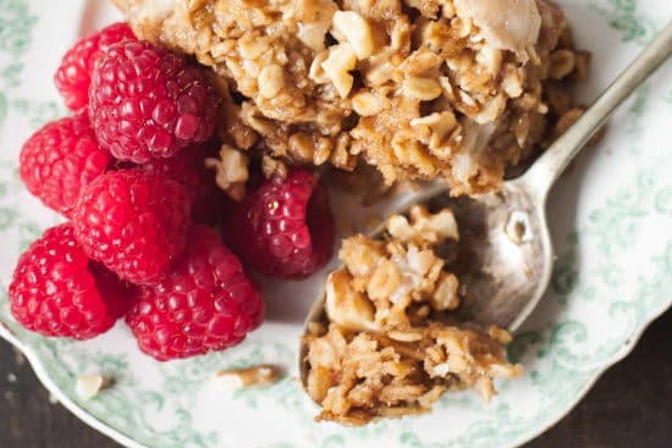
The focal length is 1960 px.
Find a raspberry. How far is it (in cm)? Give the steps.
Pixel: (197, 303)
Opposite edges: (141, 349), (241, 265)
Size in the image = sqrt((241 - 141)**2 + (349 - 265)**2) = 131 px
Physical size ~ 2.6 cm
Distance from the camera = focal length * physical size / size in the image = 1960 * 2.6 / 131 = 38.9 cm
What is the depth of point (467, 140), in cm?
37.9
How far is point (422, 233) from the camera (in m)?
0.392
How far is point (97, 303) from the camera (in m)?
0.381
